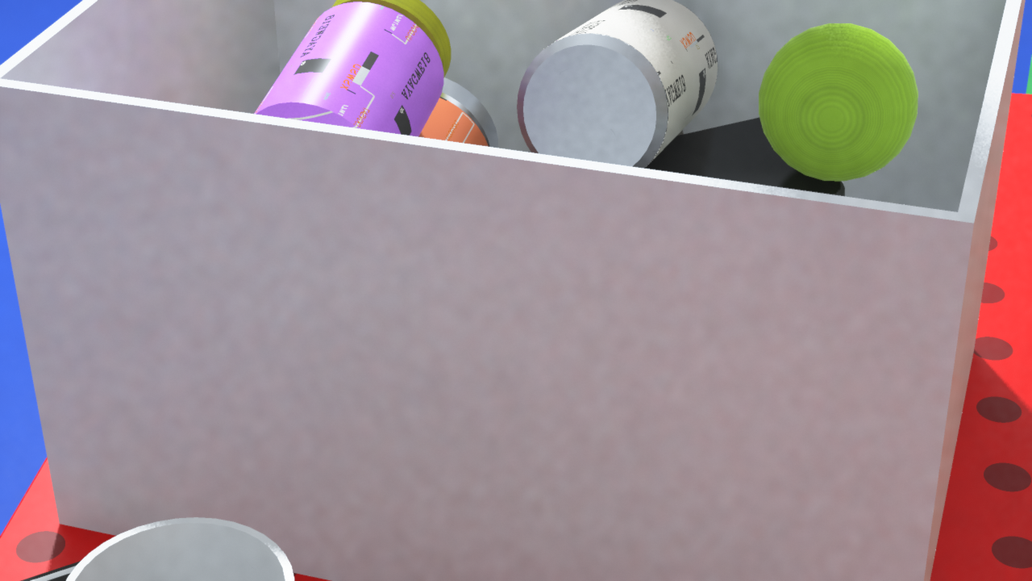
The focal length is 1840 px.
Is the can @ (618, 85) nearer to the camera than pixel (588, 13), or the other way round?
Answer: Looks like the can @ (618, 85).
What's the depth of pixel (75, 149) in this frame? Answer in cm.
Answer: Approximately 71.9 centimeters.
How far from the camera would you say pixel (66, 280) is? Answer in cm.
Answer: Roughly 75.6 centimeters.
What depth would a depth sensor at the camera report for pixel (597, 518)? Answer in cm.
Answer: Maybe 73.5 centimeters.
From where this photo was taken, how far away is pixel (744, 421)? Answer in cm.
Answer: Depth: 68.8 centimeters.
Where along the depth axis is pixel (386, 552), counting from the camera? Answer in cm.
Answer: 78.0 centimeters.
